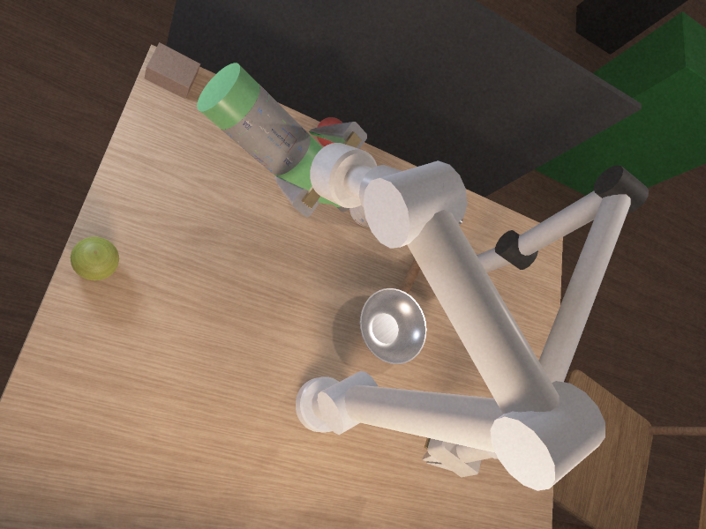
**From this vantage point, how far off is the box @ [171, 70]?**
roughly 43 inches

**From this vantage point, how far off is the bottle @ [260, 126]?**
roughly 30 inches

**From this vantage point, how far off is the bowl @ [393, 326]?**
roughly 48 inches

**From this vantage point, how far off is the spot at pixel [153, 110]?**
roughly 44 inches

